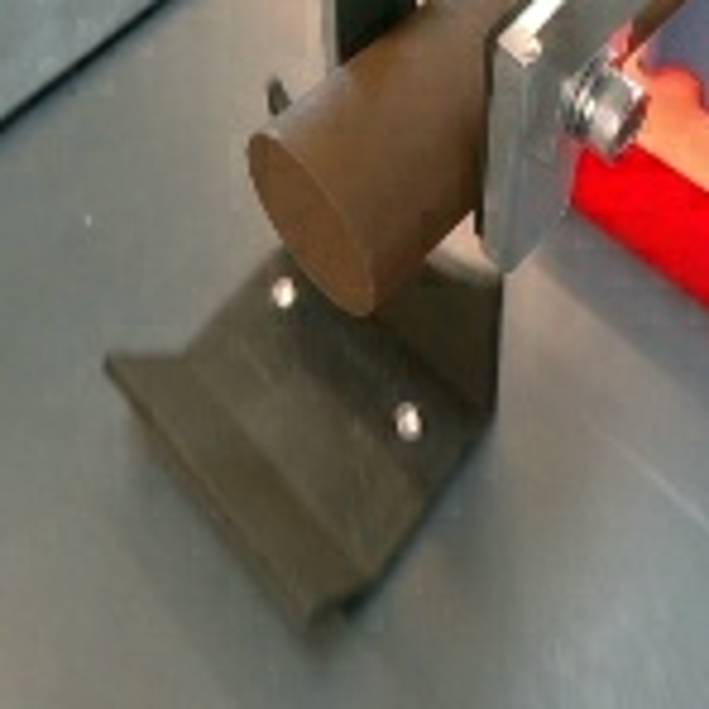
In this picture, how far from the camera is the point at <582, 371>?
approx. 32.1 centimetres
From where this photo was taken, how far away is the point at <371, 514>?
approx. 29.8 centimetres
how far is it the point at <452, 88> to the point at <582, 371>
approx. 21.6 centimetres
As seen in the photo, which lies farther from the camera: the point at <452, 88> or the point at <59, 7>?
the point at <59, 7>
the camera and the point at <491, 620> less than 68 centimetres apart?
yep
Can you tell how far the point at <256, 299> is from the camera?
approx. 34.7 centimetres
